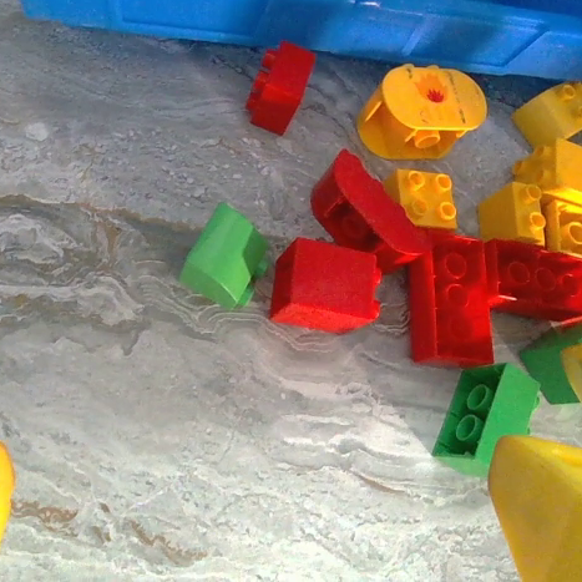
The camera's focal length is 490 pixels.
is the single red brick near (x=279, y=85) thinner than 40 millimeters across
(Y/N)
Answer:
Y
If I drew a straight line from the single red brick near (x=279, y=85) to the lone green brick near (x=227, y=254), how long would it be (mm)? A rough figure will do.
Answer:
~93 millimeters
